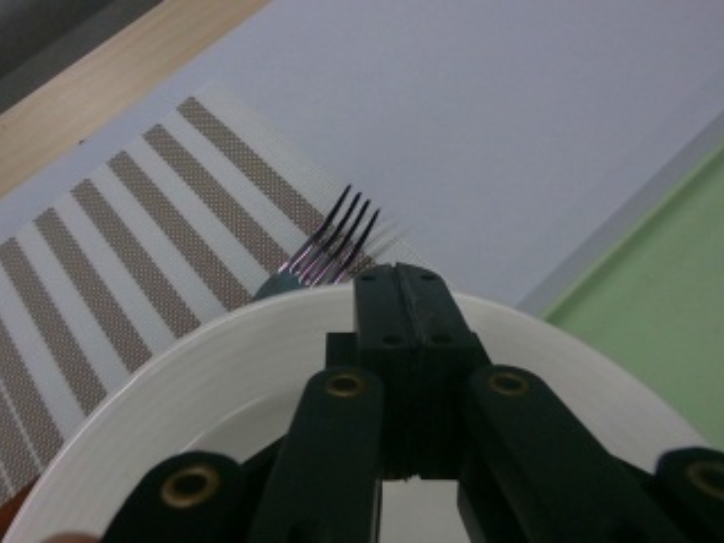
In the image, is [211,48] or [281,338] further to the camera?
[211,48]

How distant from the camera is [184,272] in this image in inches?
8.35

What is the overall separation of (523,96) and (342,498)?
24.3 cm

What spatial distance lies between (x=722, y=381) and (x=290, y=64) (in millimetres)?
254

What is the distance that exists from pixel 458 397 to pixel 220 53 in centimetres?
28.6

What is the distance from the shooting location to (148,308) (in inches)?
8.14

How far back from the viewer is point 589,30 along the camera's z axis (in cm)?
26.1

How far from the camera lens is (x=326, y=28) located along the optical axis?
0.292m

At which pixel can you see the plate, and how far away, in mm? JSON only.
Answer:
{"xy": [216, 383], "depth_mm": 165}

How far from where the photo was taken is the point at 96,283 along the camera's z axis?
217mm

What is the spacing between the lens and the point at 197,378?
0.163 metres

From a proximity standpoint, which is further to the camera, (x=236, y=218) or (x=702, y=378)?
(x=236, y=218)

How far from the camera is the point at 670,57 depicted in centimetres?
24.4

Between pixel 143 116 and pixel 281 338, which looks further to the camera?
pixel 143 116

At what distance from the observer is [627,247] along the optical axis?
0.194 metres

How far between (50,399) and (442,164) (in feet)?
0.645

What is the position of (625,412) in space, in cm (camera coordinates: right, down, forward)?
(7.4, 4.0, 13.8)

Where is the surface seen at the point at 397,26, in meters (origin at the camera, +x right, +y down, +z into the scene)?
(0.020, -0.142, 0.284)
